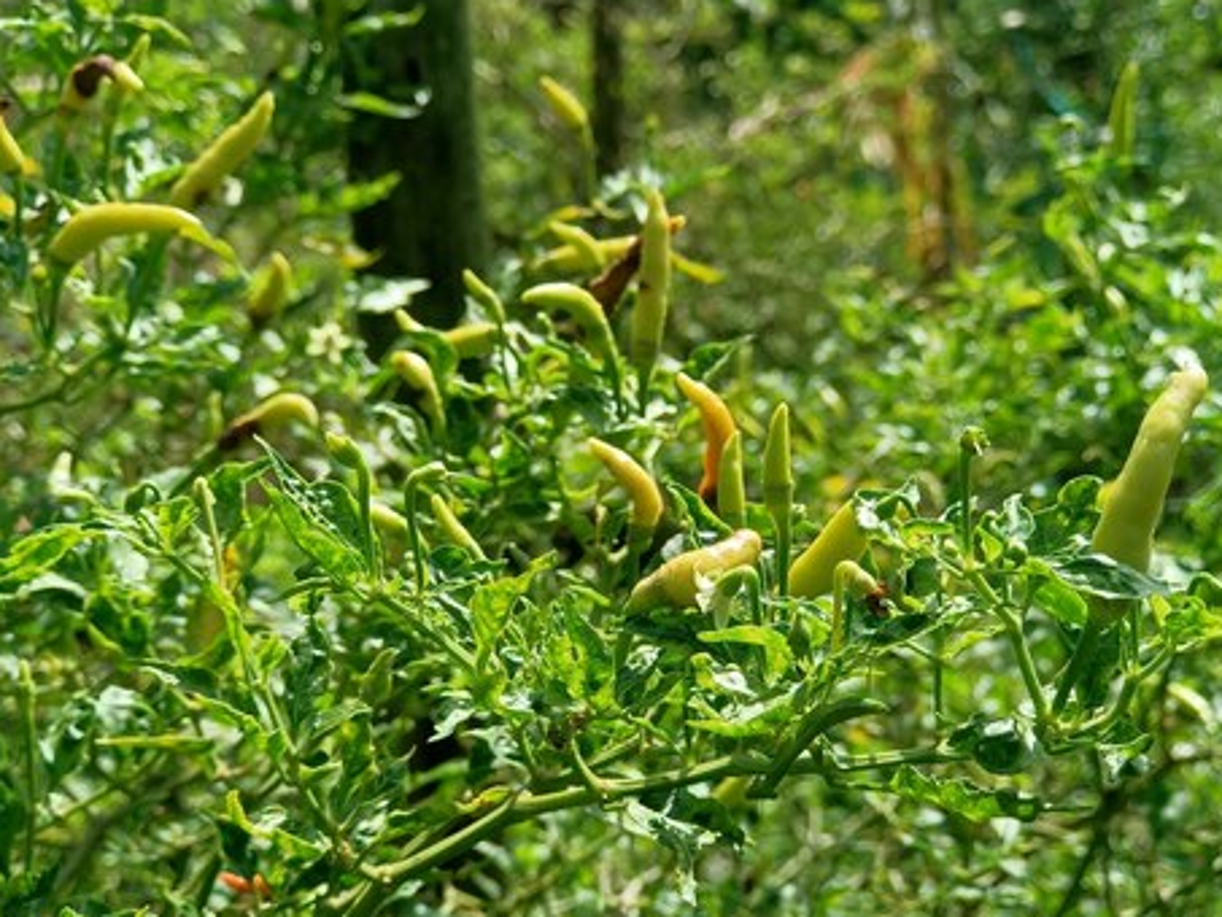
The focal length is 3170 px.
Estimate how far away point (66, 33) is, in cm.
101.7
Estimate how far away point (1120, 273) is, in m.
1.163
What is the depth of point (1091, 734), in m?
0.772
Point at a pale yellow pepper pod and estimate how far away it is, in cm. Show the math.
Location: (120, 225)
Edges: (55, 238), (198, 219)
Size in the image = sqrt((198 - 55)^2 + (238 - 219)^2) = 144 px
Real size: about 4.2 cm
Depth = focal length * real size / size in the image = 3170 * 4.2 / 144 = 92.5 cm
